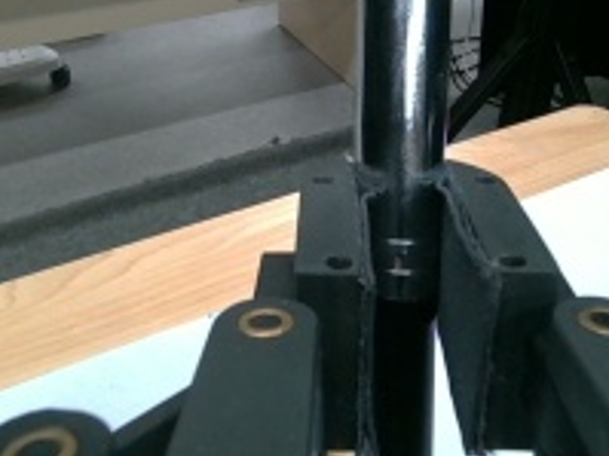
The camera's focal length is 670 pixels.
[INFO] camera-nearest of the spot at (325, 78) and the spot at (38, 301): The spot at (38, 301)
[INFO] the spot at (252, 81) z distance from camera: 1.8 m
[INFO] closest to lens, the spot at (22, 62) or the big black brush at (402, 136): The big black brush at (402, 136)
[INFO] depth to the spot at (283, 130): 1.6 m
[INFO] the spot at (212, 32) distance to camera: 2.1 m
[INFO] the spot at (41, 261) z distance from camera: 1.3 m
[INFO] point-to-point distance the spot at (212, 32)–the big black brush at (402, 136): 2.1 m
